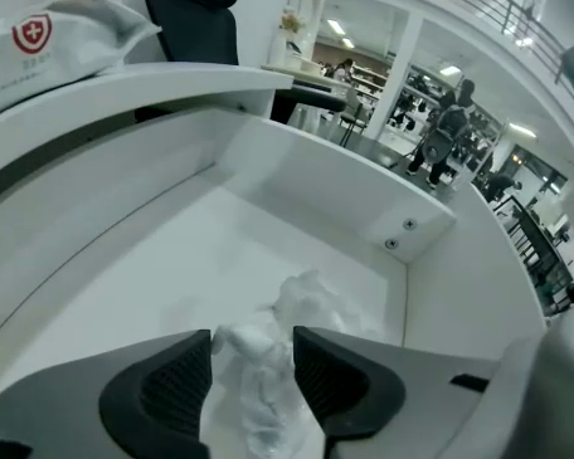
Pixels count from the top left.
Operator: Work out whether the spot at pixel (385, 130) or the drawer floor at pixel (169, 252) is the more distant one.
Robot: The more distant is the spot at pixel (385, 130).
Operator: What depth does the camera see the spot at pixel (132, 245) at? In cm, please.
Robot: The spot at pixel (132, 245) sits about 13.1 centimeters away.
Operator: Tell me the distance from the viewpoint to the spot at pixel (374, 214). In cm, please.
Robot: 20.0 centimeters.
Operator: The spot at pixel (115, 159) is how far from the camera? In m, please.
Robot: Around 0.110 meters.
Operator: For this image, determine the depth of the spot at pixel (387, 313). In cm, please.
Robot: About 16.3 centimeters from the camera.
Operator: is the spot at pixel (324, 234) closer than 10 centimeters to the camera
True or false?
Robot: False
